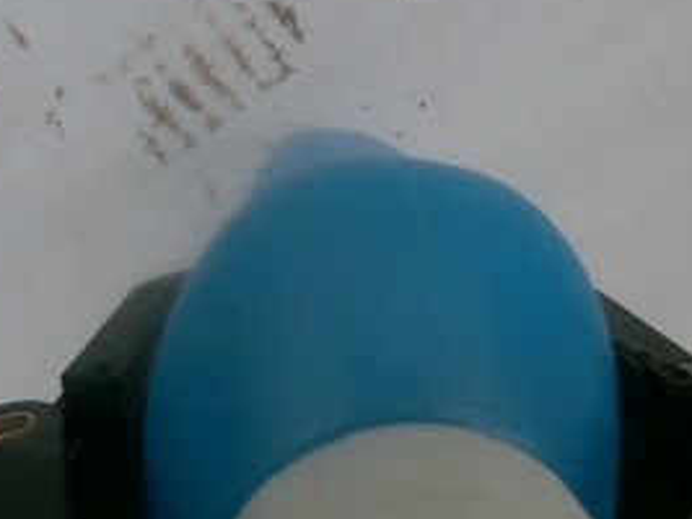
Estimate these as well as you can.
Report the depth value at the spot at pixel (x=641, y=286). Use cm.
=> ~23 centimetres
From where this photo was taken, how far away is the white sheet at (x=594, y=118) (cm)?
=> ~22 centimetres
From where the camera sits, does the spot at pixel (x=400, y=45) lie nearer than the spot at pixel (x=125, y=515)? (Y/N)
=> N
How far from the camera would you say the spot at pixel (x=143, y=97) is (cm)?
=> ~20 centimetres
